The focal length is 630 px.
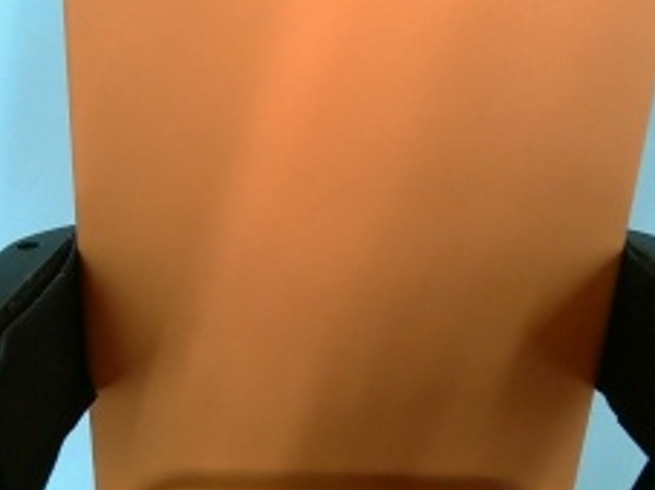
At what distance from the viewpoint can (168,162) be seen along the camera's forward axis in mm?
75

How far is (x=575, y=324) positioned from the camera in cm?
8.4

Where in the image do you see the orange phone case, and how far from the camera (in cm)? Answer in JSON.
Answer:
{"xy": [367, 188], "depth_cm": 7.7}

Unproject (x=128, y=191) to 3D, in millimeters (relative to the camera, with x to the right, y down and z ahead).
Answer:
(-25, -7, 76)

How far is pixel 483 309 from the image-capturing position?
0.08 metres

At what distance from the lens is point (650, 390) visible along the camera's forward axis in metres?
0.08

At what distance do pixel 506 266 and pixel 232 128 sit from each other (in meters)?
0.04

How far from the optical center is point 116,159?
0.07 metres

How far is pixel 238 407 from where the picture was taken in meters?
0.08

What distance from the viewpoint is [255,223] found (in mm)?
78

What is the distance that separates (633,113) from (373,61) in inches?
1.26

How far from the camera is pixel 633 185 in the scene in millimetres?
79

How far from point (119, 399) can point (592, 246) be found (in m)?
0.07

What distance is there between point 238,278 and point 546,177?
40mm

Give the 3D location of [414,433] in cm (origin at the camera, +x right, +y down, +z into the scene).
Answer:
(1.2, 2.6, 8.6)
